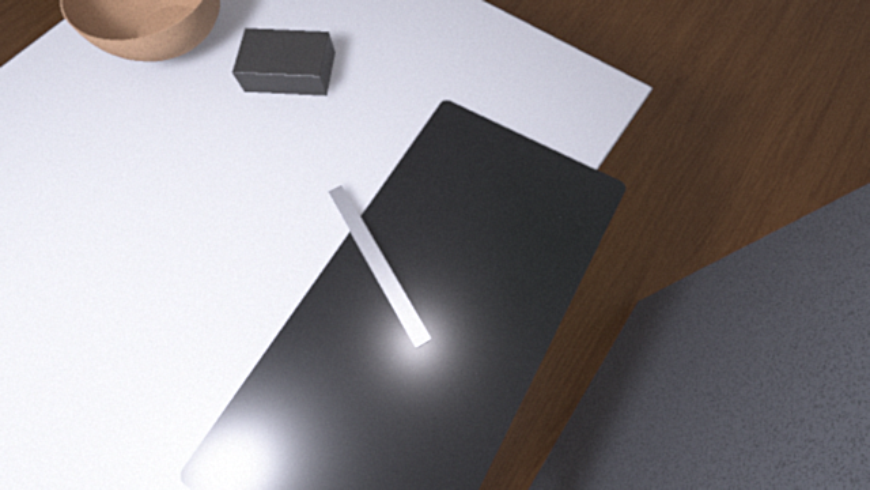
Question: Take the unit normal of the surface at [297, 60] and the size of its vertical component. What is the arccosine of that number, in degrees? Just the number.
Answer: 0

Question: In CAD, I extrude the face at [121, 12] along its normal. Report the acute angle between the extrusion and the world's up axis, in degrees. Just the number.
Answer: 40

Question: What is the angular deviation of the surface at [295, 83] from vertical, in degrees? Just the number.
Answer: 0

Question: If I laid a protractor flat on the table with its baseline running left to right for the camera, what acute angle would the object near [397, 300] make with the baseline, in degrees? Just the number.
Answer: 59

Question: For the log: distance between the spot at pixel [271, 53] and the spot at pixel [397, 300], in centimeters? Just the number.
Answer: 44.9

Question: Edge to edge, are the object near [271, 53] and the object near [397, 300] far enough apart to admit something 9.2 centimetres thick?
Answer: Yes

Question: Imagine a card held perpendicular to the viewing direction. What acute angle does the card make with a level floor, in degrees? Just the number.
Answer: 20

